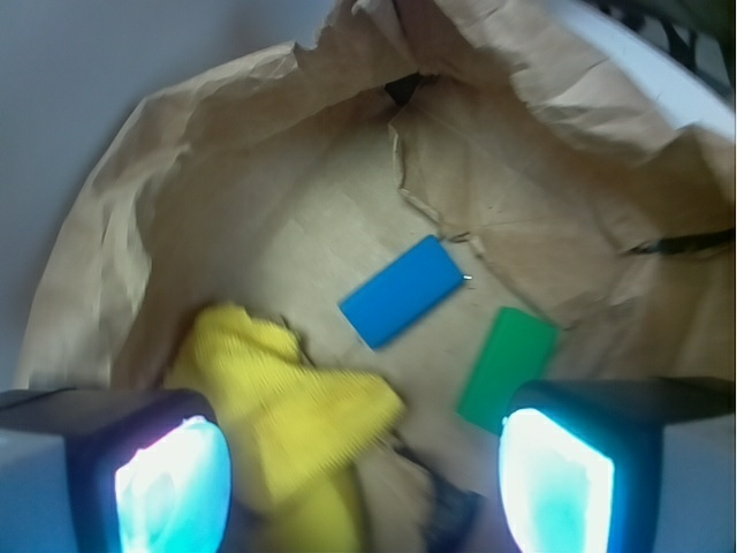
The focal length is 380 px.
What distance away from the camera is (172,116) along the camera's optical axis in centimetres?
13.6

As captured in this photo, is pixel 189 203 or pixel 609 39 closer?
pixel 189 203

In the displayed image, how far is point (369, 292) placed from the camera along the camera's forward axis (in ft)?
0.631

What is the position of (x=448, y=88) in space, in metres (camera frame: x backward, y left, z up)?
(-0.197, -0.052, 0.103)

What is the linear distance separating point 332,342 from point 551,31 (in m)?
0.163

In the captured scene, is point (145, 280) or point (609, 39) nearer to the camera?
point (145, 280)

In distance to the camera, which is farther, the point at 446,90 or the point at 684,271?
the point at 446,90

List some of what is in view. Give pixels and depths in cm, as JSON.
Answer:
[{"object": "blue block", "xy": [401, 290], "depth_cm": 19.2}, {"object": "green block", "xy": [507, 366], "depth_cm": 18.4}]

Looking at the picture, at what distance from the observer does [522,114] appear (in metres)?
0.194

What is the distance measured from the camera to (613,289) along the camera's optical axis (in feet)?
0.607

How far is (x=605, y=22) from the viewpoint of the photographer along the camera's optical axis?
0.726 feet

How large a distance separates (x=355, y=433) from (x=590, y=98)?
160 millimetres

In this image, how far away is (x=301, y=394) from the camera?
0.181 metres

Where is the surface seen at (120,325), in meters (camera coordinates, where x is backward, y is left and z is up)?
(-0.128, 0.080, -0.015)

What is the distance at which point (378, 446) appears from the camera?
185mm

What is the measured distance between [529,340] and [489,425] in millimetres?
46

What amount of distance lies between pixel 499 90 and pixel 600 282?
113mm

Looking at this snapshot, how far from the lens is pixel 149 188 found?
13.6cm
